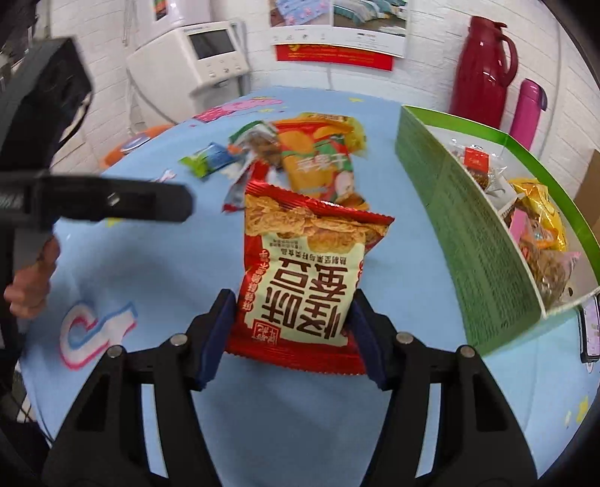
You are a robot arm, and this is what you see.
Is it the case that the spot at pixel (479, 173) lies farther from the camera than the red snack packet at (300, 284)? Yes
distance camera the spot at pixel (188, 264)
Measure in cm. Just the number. 17.3
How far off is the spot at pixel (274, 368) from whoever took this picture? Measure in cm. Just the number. 11.7
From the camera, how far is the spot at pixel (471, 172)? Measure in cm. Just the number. 15.7
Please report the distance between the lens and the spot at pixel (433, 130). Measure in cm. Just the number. 25.1
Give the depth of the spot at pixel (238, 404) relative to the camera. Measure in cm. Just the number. 10.1
